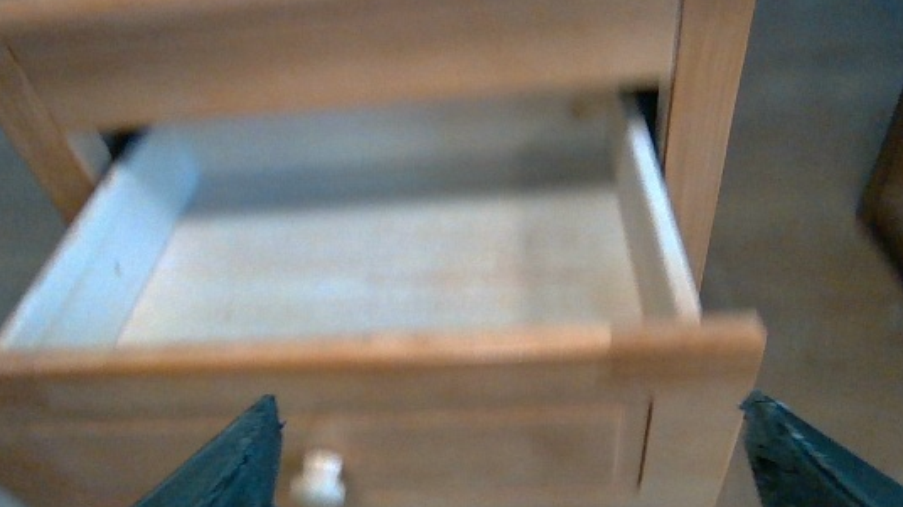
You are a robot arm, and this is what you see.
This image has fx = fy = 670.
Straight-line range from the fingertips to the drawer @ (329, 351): 16.3cm.
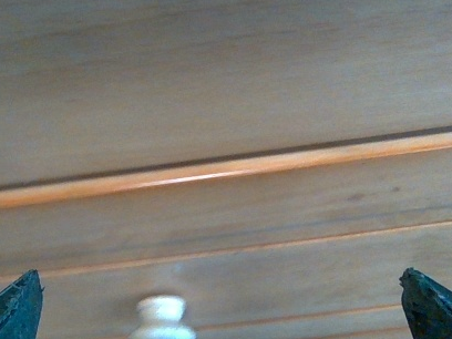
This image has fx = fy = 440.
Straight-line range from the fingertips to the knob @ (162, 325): 7.8cm.
